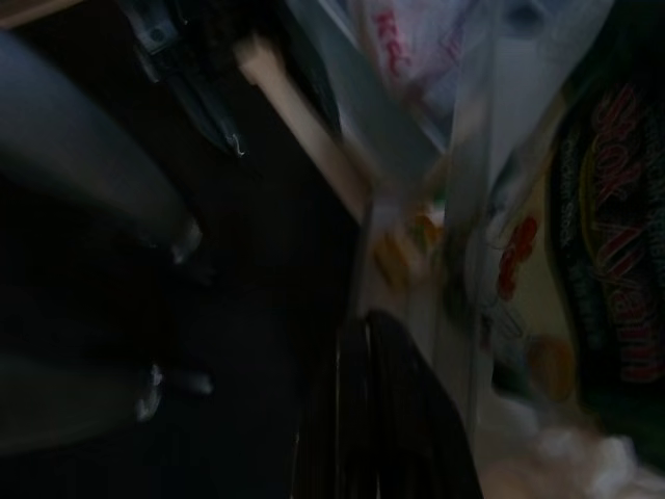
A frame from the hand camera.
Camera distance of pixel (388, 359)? approx. 0.085 m
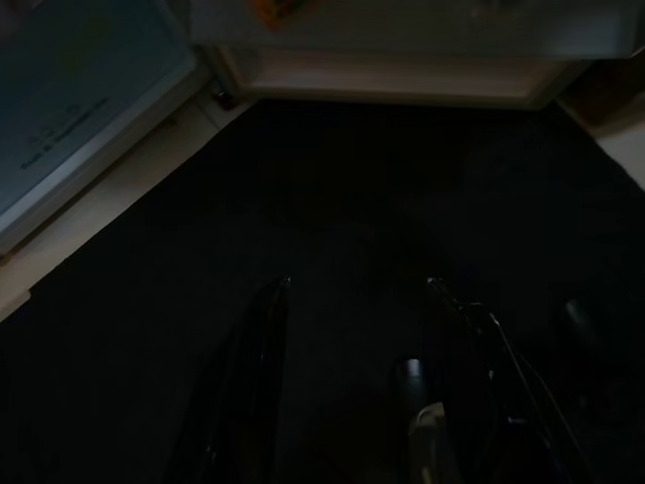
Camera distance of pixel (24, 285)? approx. 0.669 m
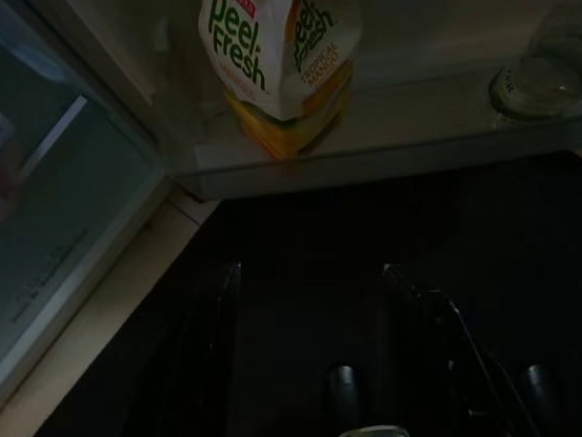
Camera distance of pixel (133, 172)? approx. 0.588 m
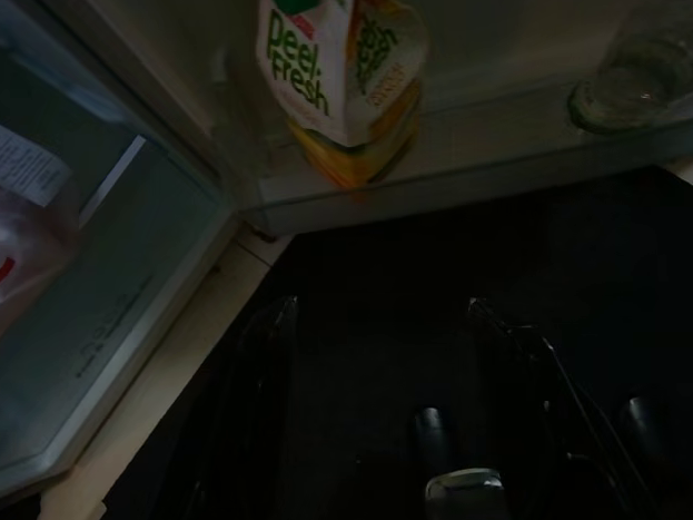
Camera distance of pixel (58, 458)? approx. 0.600 m
